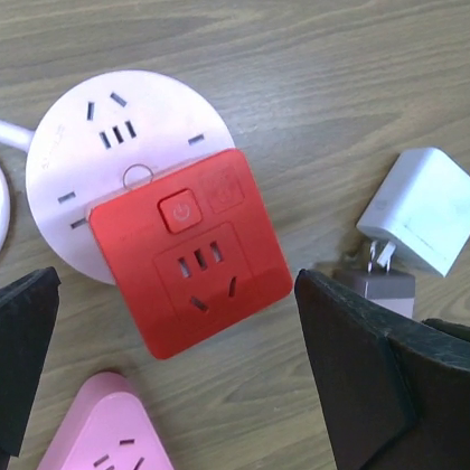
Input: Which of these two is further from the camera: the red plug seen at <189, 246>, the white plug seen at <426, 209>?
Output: white plug
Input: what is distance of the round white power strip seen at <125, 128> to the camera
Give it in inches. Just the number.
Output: 7.9
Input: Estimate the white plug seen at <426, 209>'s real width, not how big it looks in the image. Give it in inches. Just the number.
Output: 2.2
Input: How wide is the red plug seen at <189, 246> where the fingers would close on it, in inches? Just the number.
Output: 2.3
